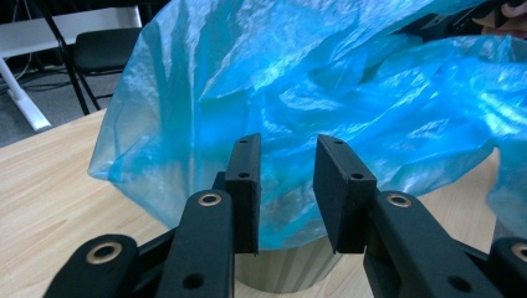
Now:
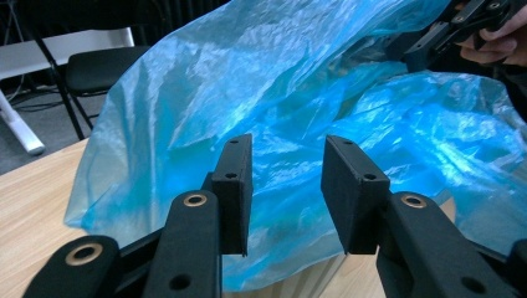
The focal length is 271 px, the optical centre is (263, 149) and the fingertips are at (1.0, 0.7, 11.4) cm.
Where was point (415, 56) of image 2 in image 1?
[433, 31]
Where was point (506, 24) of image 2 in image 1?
out of view
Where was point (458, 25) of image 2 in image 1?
out of view
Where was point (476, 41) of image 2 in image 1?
[497, 19]
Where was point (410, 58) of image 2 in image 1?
[428, 33]
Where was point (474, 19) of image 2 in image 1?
out of view
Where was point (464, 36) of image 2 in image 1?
[484, 12]
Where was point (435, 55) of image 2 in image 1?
[453, 31]
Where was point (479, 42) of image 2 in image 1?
[500, 20]
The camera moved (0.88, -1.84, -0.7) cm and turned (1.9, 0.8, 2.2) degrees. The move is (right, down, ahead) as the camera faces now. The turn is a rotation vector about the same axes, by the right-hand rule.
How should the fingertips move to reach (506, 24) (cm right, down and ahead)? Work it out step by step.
Match in image 1: out of view, so can't triangulate
Depth by eye ≈ 23.3 cm
Right of the camera ≈ 21.1 cm
Down from the camera ≈ -10.9 cm
Offset = (right, down, depth) - fingertips = (21.1, -10.9, 23.3) - (1.0, 0.7, 11.4) = (20.1, -11.6, 11.9) cm
Would the fingertips close on that exact spot? no
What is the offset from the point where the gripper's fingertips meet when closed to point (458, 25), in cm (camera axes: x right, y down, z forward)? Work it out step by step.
Match in image 1: out of view, so can't triangulate
Depth by eye ≈ 22.5 cm
Right of the camera ≈ 16.4 cm
Down from the camera ≈ -10.4 cm
Offset = (right, down, depth) - fingertips = (16.4, -10.4, 22.5) - (1.0, 0.7, 11.4) = (15.4, -11.1, 11.1) cm
Would the fingertips close on that exact spot? no
